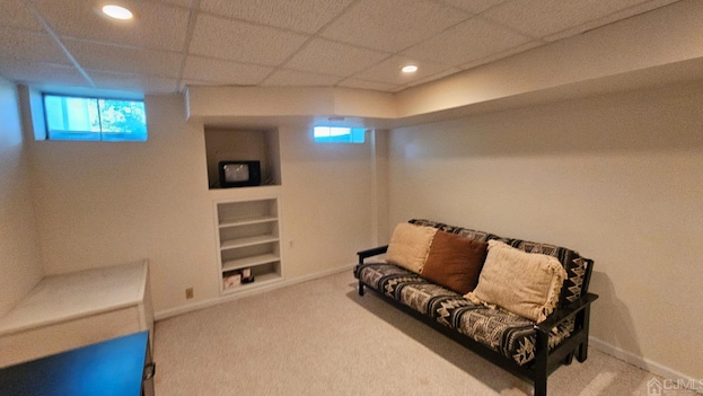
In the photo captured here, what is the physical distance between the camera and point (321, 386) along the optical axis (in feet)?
6.99

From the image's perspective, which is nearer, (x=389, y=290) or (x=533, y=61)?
(x=533, y=61)

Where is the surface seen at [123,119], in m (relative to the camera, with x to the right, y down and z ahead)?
(-2.37, -0.82, 3.09)

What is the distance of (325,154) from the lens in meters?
4.08

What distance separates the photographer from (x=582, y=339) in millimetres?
2269

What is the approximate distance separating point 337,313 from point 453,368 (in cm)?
128

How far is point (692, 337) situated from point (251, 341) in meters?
3.30

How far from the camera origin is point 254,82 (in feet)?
8.89

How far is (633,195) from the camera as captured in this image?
2.20 meters

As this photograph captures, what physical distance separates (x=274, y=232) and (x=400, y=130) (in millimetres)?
2269

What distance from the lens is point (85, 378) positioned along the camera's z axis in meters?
1.17

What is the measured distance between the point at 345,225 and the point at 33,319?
10.4 ft

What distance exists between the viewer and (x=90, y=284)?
2495 millimetres

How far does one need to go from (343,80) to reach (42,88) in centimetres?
273

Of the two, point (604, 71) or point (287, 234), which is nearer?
point (604, 71)

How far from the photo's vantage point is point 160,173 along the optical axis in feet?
10.1

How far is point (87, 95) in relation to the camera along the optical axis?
9.55ft

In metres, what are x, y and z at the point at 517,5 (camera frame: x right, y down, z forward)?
(0.84, -0.97, 1.50)

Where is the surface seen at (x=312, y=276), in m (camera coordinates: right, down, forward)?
(-0.54, 1.09, 4.09)

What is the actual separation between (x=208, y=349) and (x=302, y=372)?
94cm

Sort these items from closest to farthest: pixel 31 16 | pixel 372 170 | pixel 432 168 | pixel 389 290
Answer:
pixel 31 16, pixel 389 290, pixel 432 168, pixel 372 170

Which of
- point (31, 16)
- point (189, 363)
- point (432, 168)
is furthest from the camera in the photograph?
point (432, 168)

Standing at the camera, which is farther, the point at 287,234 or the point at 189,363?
the point at 287,234
